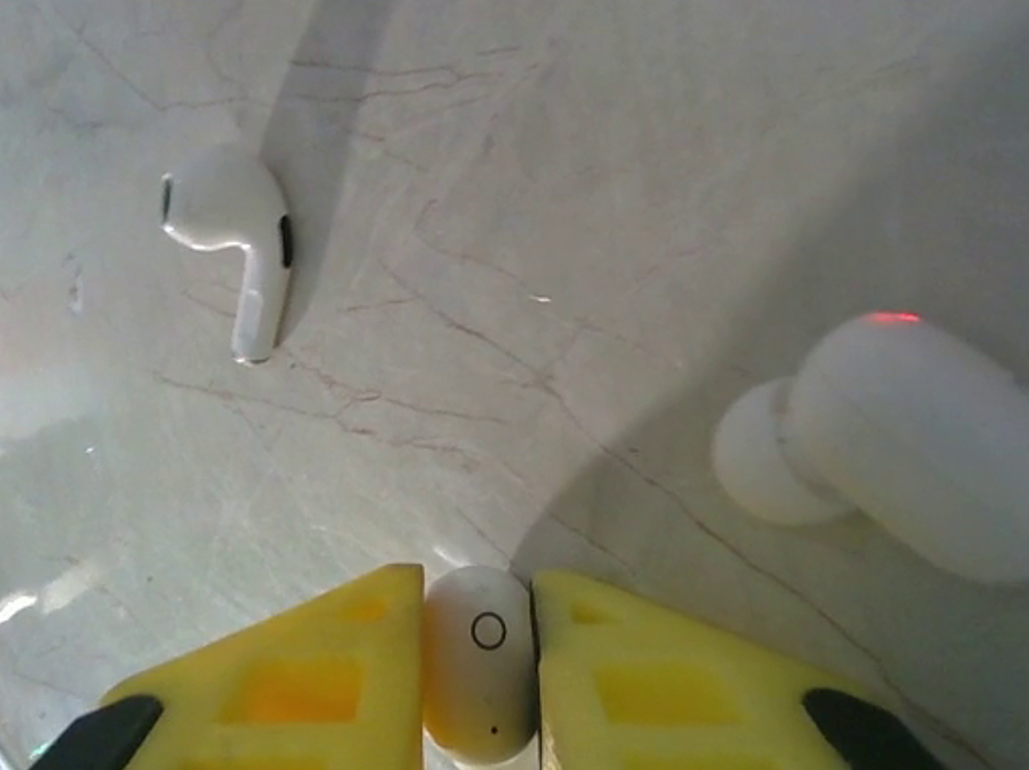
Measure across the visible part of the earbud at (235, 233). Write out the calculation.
Real size ≈ 2.5 cm
Edges: (194, 158), (280, 314)
Apparent size = √((280 − 194)² + (314 − 158)²) = 178 px
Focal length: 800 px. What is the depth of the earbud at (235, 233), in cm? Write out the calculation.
Distance = focal length × real size / apparent size = 800 × 2.5 / 178 = 11.2 cm
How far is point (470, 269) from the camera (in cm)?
9.6
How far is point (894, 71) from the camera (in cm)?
6.3
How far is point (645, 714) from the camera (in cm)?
7.1
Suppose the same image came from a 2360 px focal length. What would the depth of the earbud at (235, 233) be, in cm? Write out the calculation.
Distance = focal length × real size / apparent size = 2360 × 2.5 / 178 = 33.1 cm
